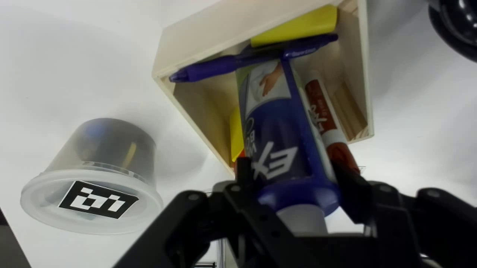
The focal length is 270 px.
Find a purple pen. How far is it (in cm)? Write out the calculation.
Location: (231, 63)
Opposite edges: (170, 76), (338, 35)
Apparent size = √((338 − 170)² + (76 − 35)²) = 173 px
Real size ≈ 12.6 cm
Distance from the camera = focal length × real size / apparent size = 270 × 12.6 / 173 = 19.7 cm
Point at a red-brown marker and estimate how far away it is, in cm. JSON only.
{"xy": [324, 115], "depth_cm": 20.3}
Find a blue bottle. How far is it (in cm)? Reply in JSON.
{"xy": [275, 141], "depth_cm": 15.4}
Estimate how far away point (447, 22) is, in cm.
12.7
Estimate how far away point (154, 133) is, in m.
0.295
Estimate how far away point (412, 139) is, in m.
0.333
